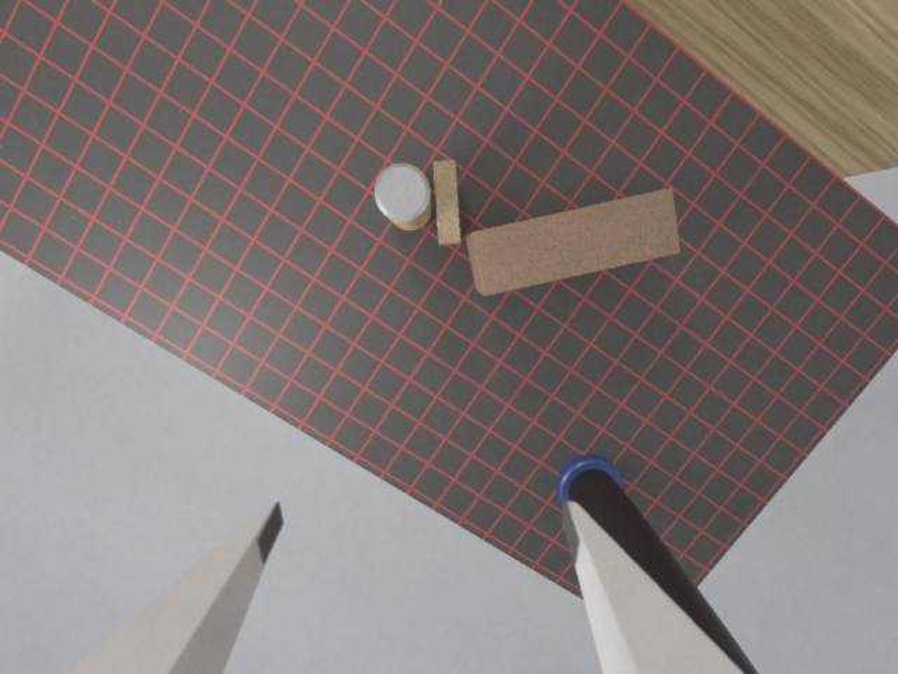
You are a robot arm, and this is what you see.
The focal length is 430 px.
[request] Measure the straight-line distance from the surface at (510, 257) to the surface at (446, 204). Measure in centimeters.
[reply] 10.1
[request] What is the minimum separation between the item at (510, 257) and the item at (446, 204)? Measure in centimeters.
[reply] 0.9
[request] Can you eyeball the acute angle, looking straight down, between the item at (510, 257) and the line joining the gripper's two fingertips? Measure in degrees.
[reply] 12
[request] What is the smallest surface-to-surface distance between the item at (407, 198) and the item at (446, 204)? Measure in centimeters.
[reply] 0.6
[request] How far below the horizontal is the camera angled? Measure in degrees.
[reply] 80
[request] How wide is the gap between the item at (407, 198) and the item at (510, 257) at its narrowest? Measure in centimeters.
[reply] 5.1
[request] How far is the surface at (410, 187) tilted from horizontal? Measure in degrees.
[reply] 0
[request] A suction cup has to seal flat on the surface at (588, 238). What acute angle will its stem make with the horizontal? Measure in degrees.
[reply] 90
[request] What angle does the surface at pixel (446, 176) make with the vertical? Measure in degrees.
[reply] 90
